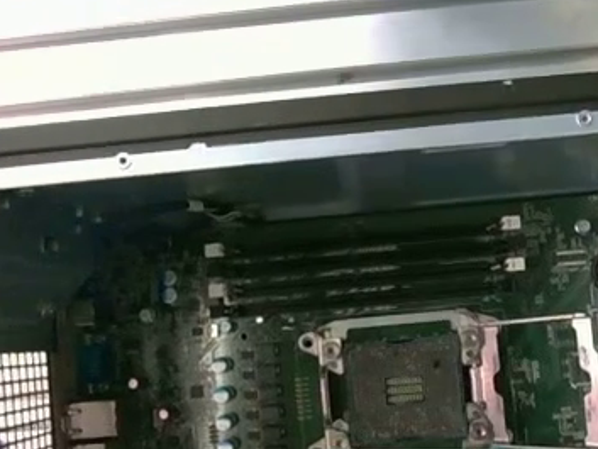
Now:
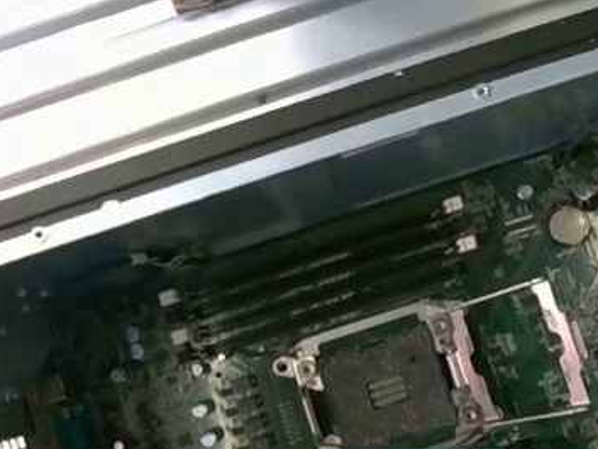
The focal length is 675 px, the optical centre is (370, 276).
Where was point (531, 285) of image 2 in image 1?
[572, 318]
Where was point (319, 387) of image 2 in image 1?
[339, 370]
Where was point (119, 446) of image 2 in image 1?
[133, 383]
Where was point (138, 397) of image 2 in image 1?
[161, 340]
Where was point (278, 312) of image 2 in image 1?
[316, 289]
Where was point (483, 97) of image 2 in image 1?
[585, 124]
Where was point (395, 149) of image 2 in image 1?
[475, 156]
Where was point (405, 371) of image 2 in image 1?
[426, 375]
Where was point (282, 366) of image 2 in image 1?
[307, 342]
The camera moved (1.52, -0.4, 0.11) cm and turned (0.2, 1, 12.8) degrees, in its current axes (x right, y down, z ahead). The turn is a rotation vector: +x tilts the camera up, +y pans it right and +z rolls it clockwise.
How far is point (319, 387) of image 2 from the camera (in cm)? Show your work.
In image 1: (339, 370)
Lens distortion: small
Corrected for the turn = (339, 370) rotated by (-0.2, -1, -12.8) degrees = (349, 378)
Shift in x = 349 - 319 = 30 px
Pixels from centre = 349 - 370 = -21 px
Depth = (focal length * move right - pixels from centre * move ahead) / shift = (675 * 1.52 - (-21) * 0.11) / 30 = (1026 - (-2.31)) / 30 = 1028.31 / 30 = 34.3 cm
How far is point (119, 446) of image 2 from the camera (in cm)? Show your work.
In image 1: (133, 383)
Lens distortion: small
Corrected for the turn = (133, 383) rotated by (-0.2, -1, -12.8) degrees = (150, 438)
Shift in x = 150 - 119 = 31 px
Pixels from centre = 150 - 370 = -220 px
Depth = (focal length * move right - pixels from centre * move ahead) / shift = (675 * 1.52 - (-220) * 0.11) / 31 = (1026 - (-24.2)) / 31 = 1050.2 / 31 = 33.9 cm
